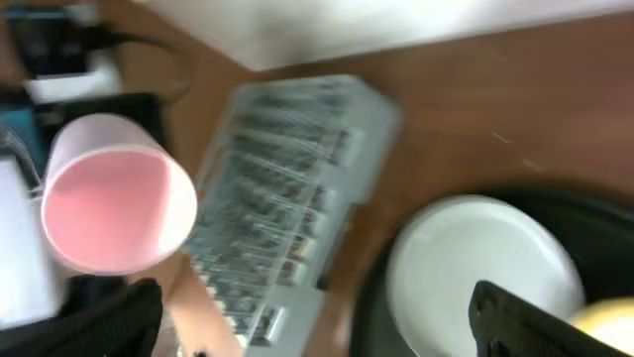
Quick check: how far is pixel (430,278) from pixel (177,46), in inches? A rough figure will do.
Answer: ~34 inches
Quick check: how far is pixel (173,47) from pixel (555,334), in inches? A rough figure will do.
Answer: ~39 inches
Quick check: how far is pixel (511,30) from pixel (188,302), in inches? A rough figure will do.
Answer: ~37 inches
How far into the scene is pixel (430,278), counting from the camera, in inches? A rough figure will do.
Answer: Roughly 15 inches.
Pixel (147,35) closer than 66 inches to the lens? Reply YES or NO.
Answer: YES.
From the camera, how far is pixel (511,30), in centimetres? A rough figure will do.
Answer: About 42 centimetres.
